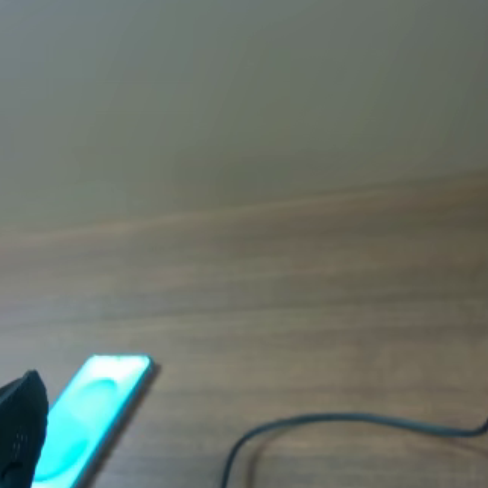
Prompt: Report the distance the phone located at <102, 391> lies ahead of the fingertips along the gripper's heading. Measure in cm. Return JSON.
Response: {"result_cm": 23.7}

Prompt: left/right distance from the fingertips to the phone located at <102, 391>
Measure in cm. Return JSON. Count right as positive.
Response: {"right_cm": -15.2}

